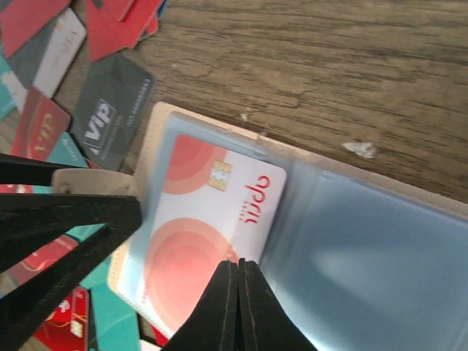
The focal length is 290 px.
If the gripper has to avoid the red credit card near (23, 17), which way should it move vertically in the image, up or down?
down
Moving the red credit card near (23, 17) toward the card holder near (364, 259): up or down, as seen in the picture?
down
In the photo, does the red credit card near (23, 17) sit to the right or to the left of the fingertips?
left
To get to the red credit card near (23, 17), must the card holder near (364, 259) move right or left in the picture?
left
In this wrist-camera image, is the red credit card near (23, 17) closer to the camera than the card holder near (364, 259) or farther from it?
farther
